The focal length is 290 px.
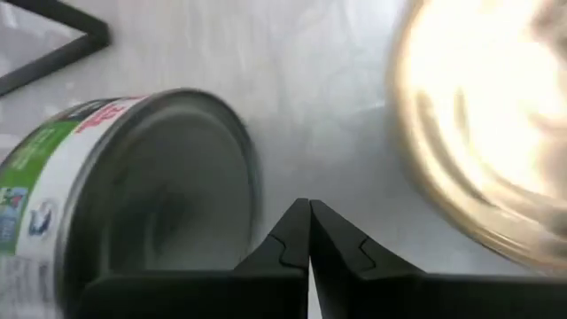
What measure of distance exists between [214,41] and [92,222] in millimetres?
103

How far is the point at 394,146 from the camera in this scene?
113 mm

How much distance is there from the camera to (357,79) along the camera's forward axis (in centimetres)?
11.6

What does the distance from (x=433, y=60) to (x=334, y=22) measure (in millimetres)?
62

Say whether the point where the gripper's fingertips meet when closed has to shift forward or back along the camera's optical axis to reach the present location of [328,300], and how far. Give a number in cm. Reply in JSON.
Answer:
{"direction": "back", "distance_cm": 3.1}

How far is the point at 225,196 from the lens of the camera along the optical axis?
4.34 inches

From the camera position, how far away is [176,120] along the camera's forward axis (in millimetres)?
86

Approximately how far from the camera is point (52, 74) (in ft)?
0.567

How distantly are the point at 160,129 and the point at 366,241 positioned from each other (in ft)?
0.207

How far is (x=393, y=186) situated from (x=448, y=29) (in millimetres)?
63

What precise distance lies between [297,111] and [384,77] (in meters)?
0.038

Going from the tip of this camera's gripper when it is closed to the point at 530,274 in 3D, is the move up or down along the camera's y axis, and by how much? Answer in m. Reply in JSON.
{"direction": "down", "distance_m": 0.021}

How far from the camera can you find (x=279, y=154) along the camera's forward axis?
129 mm

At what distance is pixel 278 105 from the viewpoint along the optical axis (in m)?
0.128

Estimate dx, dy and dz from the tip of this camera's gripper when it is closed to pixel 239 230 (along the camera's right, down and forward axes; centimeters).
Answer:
(-2.9, 1.0, 1.0)

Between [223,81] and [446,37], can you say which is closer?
[446,37]

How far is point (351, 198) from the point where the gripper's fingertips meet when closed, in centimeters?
2.1

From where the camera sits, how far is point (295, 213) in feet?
0.293

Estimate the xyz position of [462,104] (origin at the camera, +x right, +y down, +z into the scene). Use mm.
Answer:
(42, -14, 68)

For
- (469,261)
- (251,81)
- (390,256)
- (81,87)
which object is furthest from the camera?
(81,87)

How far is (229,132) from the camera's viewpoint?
4.34 inches

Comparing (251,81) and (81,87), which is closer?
(251,81)

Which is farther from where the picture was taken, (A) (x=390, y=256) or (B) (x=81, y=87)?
(B) (x=81, y=87)

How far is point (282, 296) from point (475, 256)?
0.338 ft

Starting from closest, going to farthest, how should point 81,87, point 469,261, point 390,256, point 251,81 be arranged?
1. point 390,256
2. point 469,261
3. point 251,81
4. point 81,87

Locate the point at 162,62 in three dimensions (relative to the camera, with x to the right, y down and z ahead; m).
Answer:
(-0.063, -0.051, 0.147)

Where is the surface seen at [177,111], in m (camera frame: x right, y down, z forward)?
(-0.032, -0.015, 0.086)
